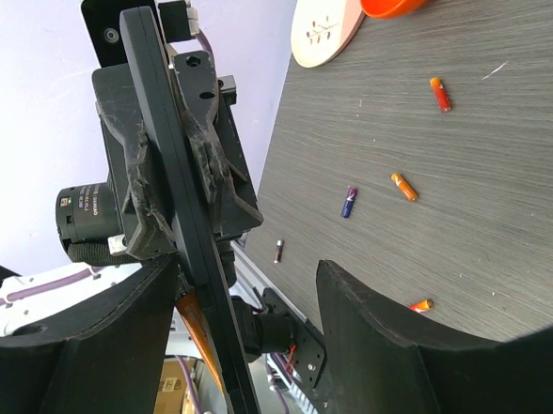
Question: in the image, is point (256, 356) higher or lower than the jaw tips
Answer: lower

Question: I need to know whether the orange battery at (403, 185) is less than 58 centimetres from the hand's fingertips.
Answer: yes

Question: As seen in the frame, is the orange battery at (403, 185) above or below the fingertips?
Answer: above

